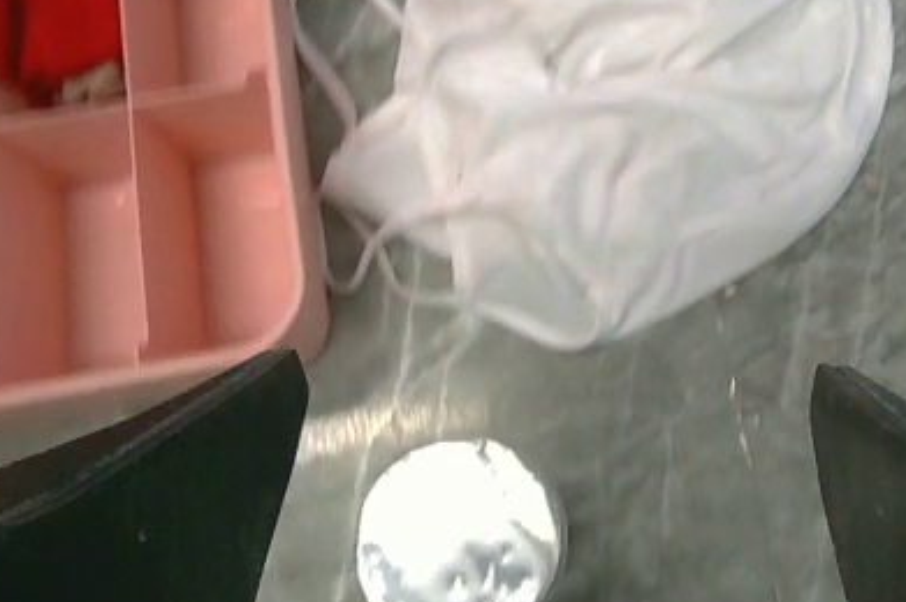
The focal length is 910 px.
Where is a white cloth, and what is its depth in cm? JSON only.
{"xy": [649, 35], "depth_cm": 43.6}
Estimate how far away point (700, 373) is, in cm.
41.5
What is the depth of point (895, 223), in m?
0.440
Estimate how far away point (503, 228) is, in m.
0.410
